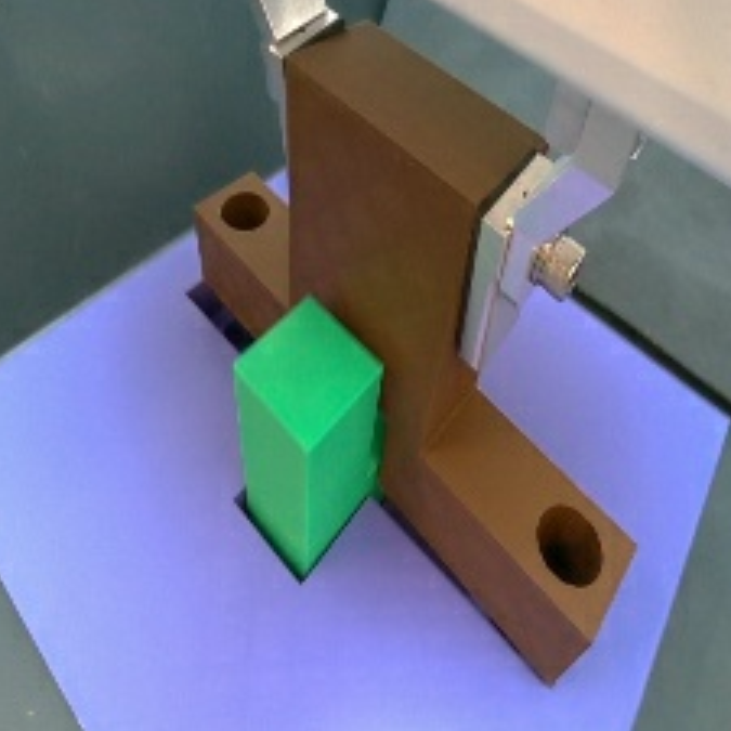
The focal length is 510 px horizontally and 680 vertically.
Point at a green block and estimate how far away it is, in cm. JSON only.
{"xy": [310, 394], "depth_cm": 13.6}
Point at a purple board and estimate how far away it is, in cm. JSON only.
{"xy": [102, 466], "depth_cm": 17.7}
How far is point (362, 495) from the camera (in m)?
0.18
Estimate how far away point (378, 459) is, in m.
0.17
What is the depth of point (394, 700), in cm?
14.9
